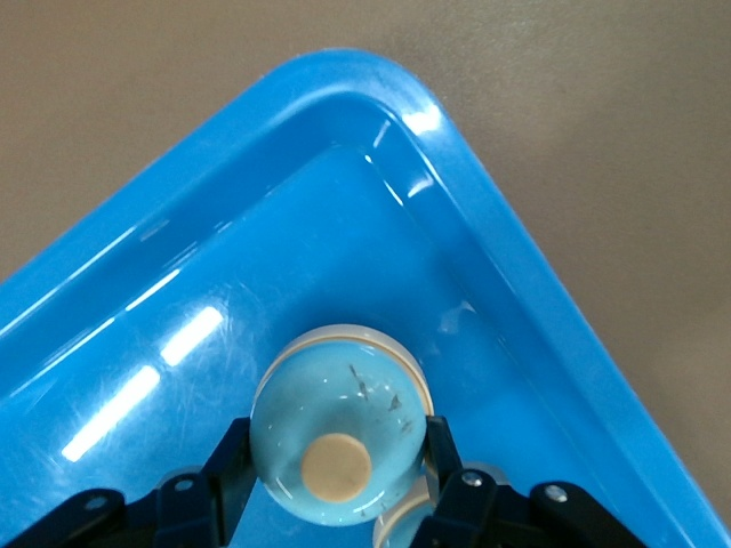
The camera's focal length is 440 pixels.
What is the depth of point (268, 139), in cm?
13.8
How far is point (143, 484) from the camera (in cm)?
18.1
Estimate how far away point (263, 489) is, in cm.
18.1
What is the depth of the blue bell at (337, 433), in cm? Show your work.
Actual span ≈ 6.3 cm
Endpoints: (318, 523), (361, 325)
Span in pixels = √((361 − 318)² + (523 − 325)²) = 203 px
Distance from the camera = focal length × actual span ÷ span in pixels = 440 × 6.3 ÷ 203 = 13.7 cm
